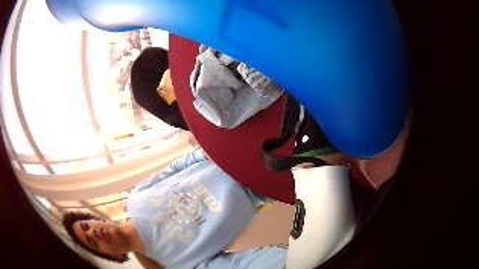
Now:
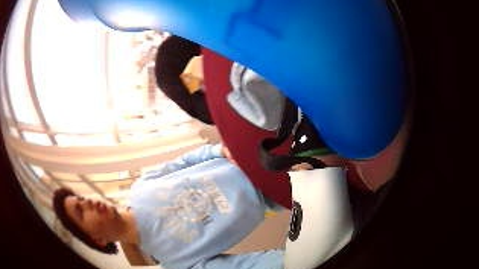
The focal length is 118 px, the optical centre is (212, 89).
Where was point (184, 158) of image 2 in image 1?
[172, 166]
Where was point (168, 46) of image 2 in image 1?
[143, 60]
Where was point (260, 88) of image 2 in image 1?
[212, 94]
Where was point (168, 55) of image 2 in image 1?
[143, 70]
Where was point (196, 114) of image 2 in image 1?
[177, 124]
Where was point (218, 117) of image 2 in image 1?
[190, 123]
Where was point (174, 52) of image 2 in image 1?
[148, 66]
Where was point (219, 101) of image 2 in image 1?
[188, 108]
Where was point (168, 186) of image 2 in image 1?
[159, 193]
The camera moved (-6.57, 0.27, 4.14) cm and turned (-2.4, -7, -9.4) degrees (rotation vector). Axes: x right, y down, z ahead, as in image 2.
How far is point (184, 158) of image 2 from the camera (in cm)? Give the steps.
In image 1: (172, 166)
Lens distortion: too large to triangulate
Depth: about 52.6 cm
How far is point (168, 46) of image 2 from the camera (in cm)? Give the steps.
In image 1: (143, 60)
Lens distortion: too large to triangulate
Depth: about 73.3 cm
